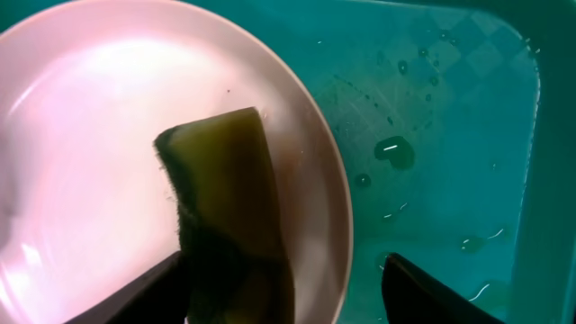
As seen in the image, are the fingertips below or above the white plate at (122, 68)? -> The fingertips appear below the white plate at (122, 68) in the image.
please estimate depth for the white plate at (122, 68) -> The white plate at (122, 68) sits about 5.4 in away.
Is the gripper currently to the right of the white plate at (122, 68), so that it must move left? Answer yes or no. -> yes
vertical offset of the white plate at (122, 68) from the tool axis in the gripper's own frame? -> Target offset 2.1 in up.
